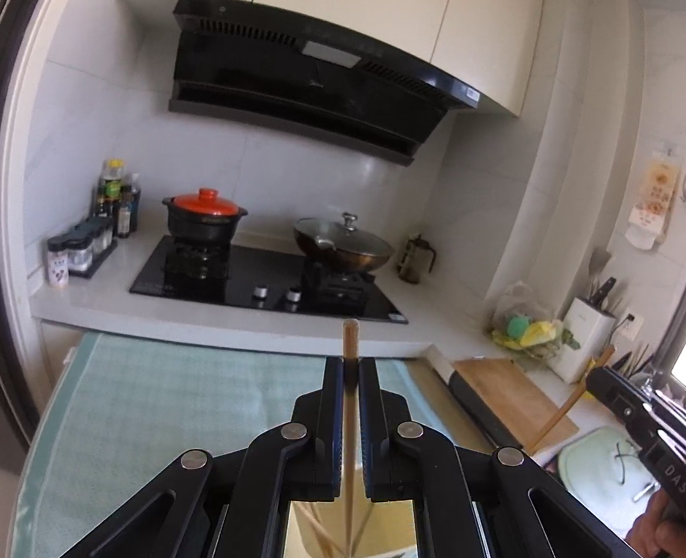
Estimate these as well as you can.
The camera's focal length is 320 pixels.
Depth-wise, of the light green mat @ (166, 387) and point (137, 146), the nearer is the light green mat @ (166, 387).
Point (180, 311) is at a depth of 65.1 centimeters.
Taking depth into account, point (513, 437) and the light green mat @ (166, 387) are 68.2 centimeters apart.
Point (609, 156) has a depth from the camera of 71.3 centimeters.
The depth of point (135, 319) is 57.5 centimeters.
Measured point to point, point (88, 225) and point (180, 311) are 38.8 centimeters apart.
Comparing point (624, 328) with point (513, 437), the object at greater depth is point (624, 328).
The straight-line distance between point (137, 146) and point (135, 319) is 69.0 centimeters.
